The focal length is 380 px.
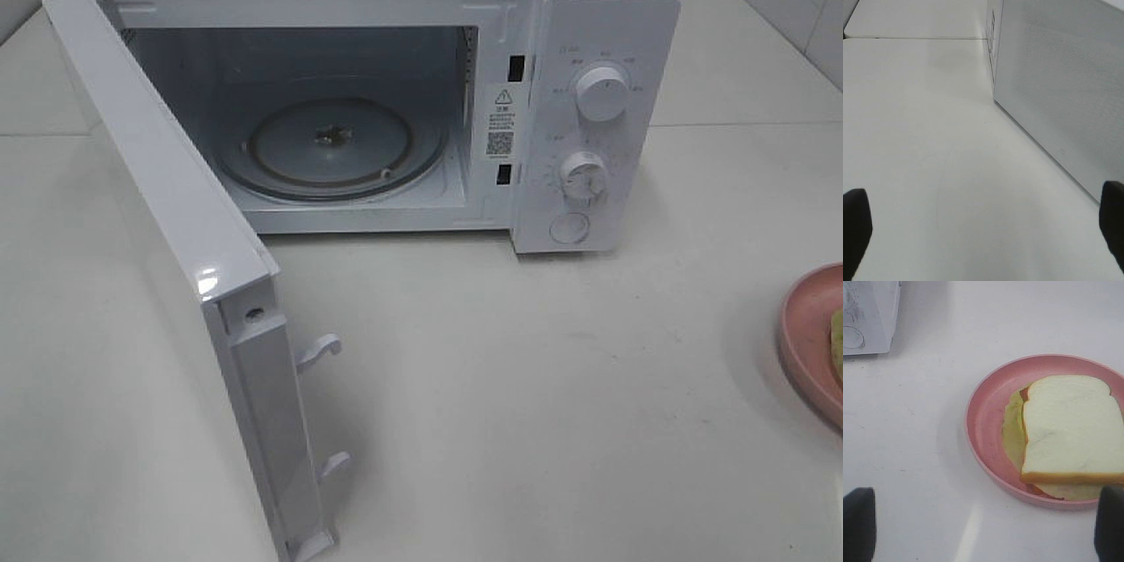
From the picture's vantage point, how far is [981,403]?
0.45 meters

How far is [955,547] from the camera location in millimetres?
361

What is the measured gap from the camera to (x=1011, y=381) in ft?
1.57

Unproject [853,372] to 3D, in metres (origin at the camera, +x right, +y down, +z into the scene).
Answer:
(-0.174, -0.066, 0.515)

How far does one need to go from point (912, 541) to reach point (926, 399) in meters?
0.18

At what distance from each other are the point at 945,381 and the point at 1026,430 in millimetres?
163

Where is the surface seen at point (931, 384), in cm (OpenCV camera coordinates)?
(-6.9, -4.9, 49.8)

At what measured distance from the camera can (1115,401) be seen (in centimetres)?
40.3

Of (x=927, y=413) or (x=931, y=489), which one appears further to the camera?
(x=927, y=413)

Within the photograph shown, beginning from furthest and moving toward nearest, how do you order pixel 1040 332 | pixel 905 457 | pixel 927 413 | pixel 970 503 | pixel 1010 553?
pixel 1040 332 → pixel 927 413 → pixel 905 457 → pixel 970 503 → pixel 1010 553

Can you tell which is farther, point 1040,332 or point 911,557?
point 1040,332

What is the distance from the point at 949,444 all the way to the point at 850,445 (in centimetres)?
11.4

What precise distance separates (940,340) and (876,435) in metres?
0.18

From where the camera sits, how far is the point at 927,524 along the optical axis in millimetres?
377

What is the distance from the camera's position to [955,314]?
23.37 inches

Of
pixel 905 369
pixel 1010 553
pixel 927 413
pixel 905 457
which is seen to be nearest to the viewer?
pixel 1010 553

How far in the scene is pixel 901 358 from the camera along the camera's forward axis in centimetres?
53.1

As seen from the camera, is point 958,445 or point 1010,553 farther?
point 958,445

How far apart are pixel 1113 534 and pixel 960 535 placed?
0.28 metres

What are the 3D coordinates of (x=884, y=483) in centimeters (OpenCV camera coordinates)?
(-10.5, 6.5, 40.7)

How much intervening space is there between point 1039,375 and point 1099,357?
0.340 ft

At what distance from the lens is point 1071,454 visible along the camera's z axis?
362mm

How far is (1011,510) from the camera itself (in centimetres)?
38.3
